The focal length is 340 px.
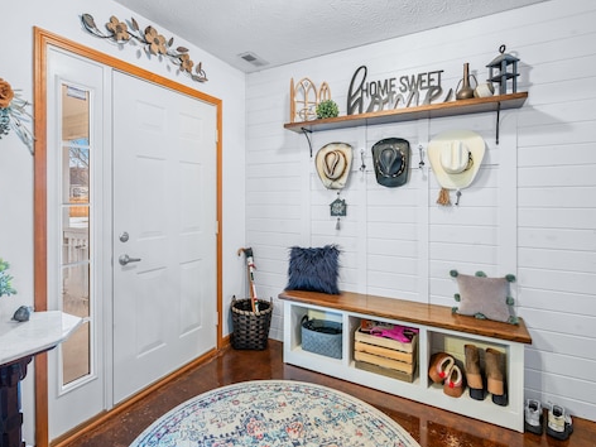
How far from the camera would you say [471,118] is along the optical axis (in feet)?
7.91

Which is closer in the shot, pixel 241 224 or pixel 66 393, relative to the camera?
pixel 66 393

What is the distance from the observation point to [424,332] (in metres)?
2.32

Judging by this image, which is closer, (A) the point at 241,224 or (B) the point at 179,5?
(B) the point at 179,5

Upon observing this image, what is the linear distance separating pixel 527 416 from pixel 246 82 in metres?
3.26

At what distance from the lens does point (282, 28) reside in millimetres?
2367

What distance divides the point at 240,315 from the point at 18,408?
1.72 m

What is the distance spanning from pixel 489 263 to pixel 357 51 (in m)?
1.88

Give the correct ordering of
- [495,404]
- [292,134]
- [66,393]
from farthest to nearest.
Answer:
[292,134], [495,404], [66,393]

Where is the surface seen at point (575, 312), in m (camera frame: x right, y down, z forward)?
(1.67, 0.53, 2.23)

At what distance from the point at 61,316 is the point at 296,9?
223 cm

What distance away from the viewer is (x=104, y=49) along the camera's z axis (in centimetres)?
190

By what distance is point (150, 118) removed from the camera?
7.27 feet

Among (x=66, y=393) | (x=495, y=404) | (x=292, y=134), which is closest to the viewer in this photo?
(x=66, y=393)

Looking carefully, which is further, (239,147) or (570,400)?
(239,147)

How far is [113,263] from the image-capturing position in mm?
2016

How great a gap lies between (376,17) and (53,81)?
2042mm

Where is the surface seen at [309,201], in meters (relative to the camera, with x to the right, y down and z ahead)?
(0.09, -0.20, 2.98)

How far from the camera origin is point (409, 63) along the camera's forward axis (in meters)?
2.56

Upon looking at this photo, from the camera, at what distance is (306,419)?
2077 mm

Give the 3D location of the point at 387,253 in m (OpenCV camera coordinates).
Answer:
(0.68, 0.22, 2.72)

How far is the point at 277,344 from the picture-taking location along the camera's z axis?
313cm

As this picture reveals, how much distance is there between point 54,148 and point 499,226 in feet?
9.03
